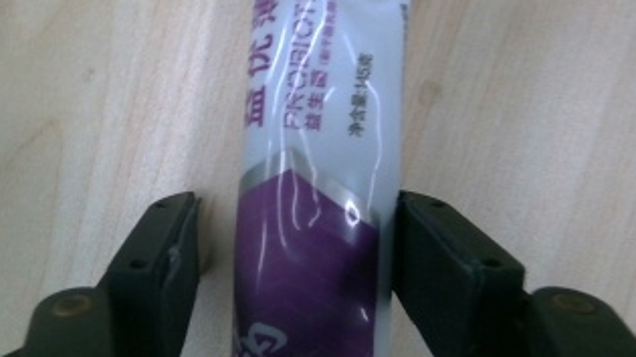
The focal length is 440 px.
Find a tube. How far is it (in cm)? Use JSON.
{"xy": [311, 228], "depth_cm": 7.4}
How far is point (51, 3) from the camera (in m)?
0.111
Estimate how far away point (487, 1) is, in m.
0.111
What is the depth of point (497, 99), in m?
0.110
